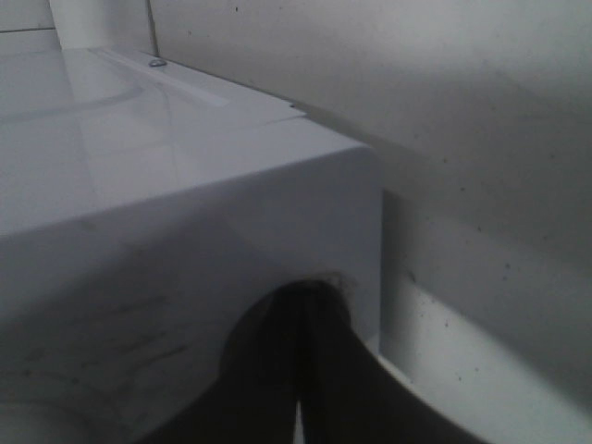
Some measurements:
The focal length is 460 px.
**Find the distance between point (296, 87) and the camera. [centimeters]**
17.6

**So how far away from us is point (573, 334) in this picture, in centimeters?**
9.8

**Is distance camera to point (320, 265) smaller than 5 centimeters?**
No

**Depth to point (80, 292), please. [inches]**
3.3

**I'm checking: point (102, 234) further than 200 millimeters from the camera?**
No

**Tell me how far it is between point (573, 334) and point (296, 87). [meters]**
0.121

